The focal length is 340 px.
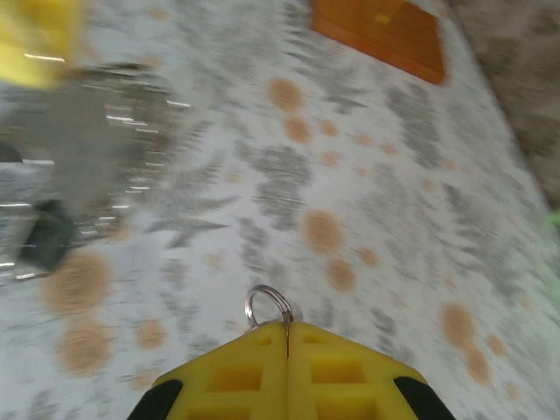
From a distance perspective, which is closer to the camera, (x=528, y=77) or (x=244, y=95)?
(x=244, y=95)

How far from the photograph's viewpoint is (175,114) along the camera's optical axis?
29.0 cm

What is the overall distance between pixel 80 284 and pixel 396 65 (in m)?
0.433

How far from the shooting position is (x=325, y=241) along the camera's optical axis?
31.0cm

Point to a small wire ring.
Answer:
(269, 307)

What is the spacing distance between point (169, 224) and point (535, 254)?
0.457 meters

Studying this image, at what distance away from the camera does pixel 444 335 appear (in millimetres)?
330

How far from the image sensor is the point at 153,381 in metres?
0.218

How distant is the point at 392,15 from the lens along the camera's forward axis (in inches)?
18.05

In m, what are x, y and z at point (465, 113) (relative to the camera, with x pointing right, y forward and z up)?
(0.263, 0.486, 0.138)

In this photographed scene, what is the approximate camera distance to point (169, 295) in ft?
0.785

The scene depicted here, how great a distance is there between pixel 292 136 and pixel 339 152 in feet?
0.176

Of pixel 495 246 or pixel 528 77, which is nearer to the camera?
pixel 495 246

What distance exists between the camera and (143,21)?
1.013 feet

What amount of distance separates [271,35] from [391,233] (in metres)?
0.249

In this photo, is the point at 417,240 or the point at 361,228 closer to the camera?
the point at 361,228

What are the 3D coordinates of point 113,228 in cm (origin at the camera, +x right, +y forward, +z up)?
(-11.9, 23.9, -1.3)

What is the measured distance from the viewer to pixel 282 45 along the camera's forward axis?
0.374 meters
